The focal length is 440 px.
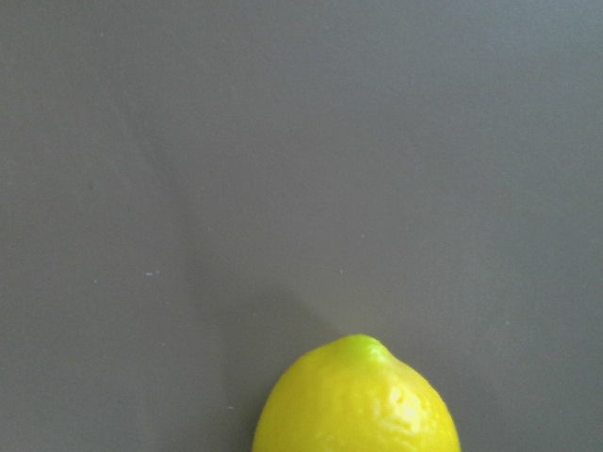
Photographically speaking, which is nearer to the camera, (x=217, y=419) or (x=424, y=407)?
(x=424, y=407)

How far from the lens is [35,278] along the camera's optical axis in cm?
14.8

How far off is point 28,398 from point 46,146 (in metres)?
0.09

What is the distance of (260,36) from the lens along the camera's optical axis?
15.6 cm

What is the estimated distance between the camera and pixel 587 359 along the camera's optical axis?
0.657ft

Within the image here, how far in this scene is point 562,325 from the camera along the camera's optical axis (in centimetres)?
19.6

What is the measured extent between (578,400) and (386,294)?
11.1cm

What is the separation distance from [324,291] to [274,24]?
0.10m

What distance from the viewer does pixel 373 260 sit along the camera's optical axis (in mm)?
173

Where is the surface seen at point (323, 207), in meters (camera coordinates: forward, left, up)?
(0.167, -0.008, 0.008)

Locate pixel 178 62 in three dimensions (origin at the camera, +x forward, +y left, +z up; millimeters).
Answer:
(151, 43, 57)

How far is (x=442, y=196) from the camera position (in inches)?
6.98

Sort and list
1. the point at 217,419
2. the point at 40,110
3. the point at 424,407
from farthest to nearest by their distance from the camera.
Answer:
the point at 217,419
the point at 40,110
the point at 424,407

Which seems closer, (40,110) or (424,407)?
(424,407)

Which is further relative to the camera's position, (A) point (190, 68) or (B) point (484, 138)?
(B) point (484, 138)

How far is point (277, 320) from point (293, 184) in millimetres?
52

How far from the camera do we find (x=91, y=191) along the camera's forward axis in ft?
0.49

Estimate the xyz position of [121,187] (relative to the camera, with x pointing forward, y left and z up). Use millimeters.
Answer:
(151, 62, 14)

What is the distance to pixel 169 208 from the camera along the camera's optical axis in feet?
0.51

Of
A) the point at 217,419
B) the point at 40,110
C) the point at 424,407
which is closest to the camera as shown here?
the point at 424,407

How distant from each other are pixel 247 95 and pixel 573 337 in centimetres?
17.7

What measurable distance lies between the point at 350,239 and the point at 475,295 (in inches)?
2.39

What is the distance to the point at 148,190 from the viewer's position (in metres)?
0.15
